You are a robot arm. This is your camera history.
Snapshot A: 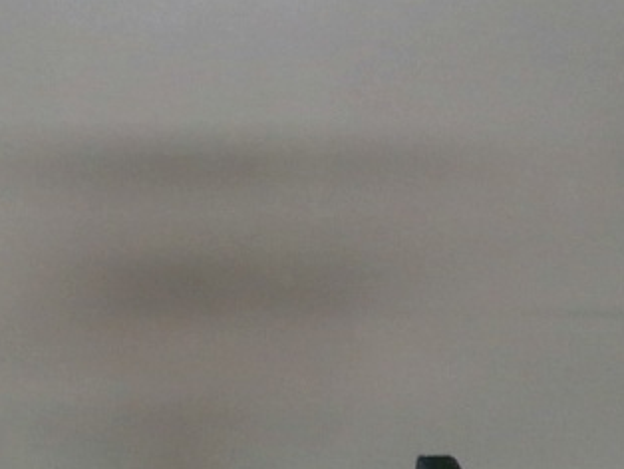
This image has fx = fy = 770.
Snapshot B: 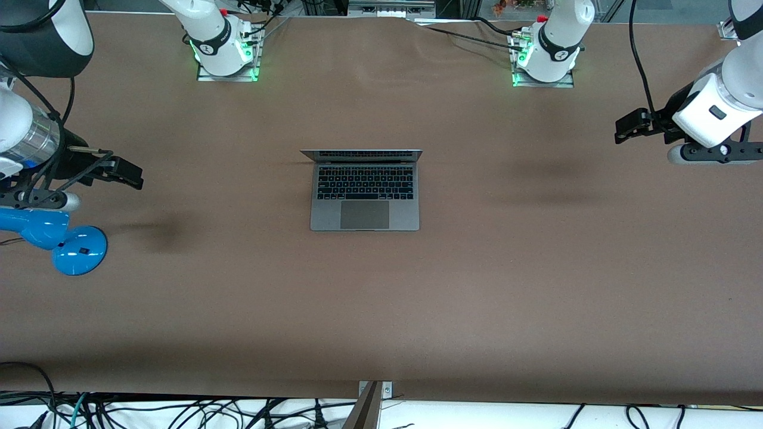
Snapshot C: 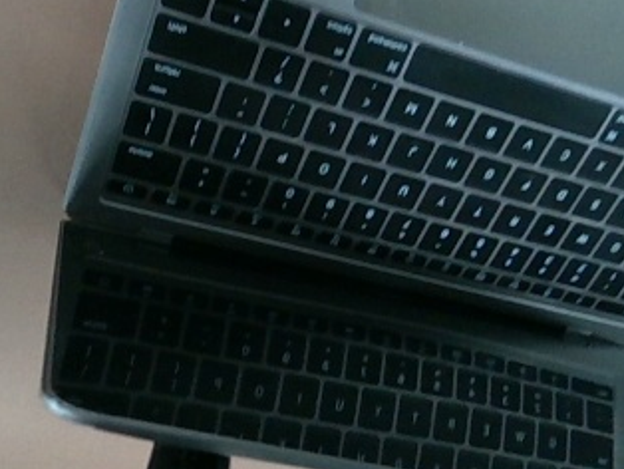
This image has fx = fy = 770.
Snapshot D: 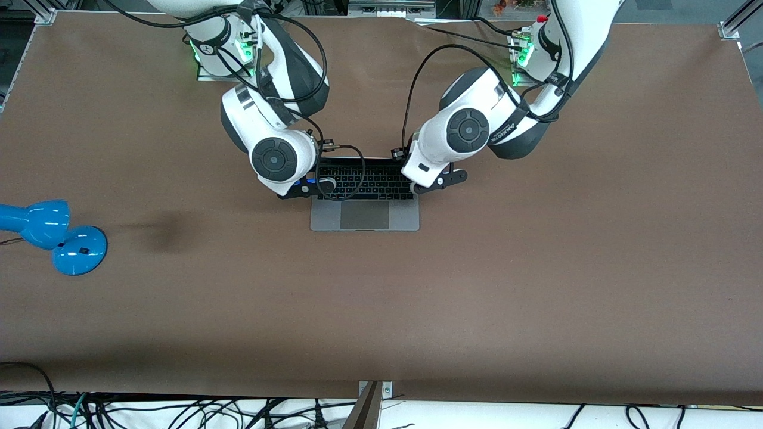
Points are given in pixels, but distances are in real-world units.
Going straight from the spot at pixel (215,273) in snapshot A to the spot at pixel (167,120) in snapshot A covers 5in.
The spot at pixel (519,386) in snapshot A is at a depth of 25in.
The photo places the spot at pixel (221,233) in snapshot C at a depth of 13in.
